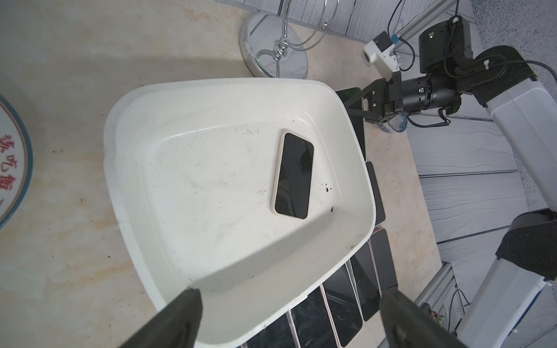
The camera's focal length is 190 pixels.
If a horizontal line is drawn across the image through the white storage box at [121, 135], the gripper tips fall below it.
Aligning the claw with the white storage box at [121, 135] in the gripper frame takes 149 mm left and 43 mm up.
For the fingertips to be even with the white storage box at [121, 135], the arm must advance 114 mm.
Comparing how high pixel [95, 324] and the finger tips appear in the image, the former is lower.
